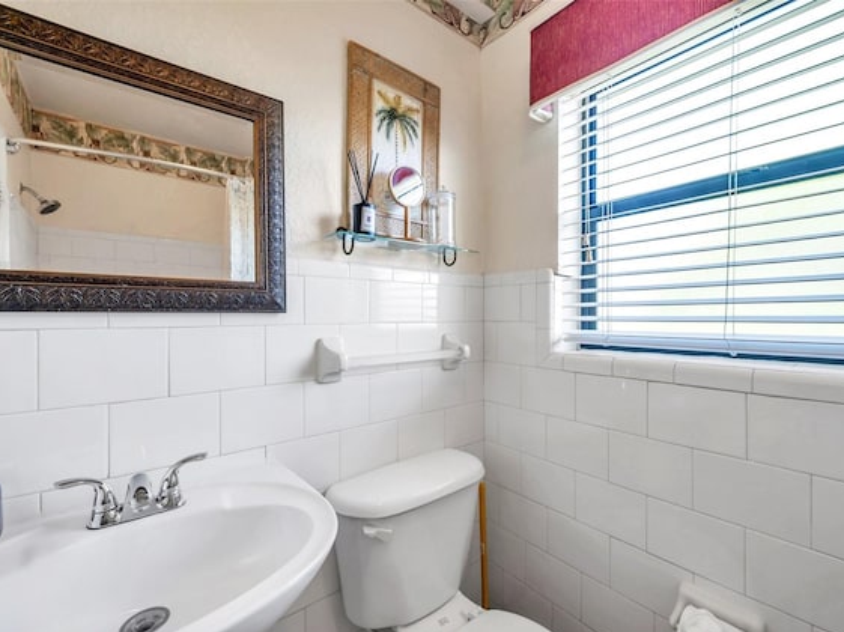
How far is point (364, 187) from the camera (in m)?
1.13
